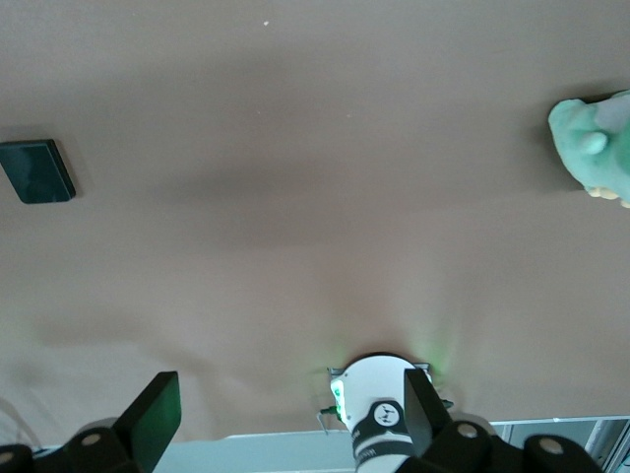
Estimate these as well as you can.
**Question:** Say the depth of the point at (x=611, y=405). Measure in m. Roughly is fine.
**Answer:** 0.76 meters

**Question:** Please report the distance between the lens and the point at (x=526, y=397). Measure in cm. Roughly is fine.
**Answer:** 76 centimeters

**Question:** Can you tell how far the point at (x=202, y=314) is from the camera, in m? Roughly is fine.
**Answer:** 0.65 meters

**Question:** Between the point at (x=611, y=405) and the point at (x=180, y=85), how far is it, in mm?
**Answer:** 970 millimeters

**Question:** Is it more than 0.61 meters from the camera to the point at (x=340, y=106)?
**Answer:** no

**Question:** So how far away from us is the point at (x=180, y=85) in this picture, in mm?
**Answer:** 450 millimeters

